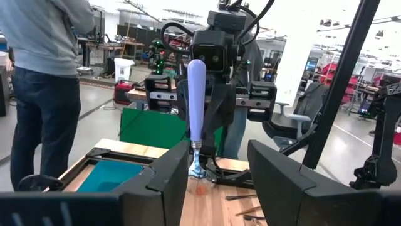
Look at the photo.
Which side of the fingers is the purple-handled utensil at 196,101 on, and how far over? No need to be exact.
Left: 17 millimeters.
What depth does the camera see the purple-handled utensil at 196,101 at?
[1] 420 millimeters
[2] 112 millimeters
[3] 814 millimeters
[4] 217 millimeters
[4]
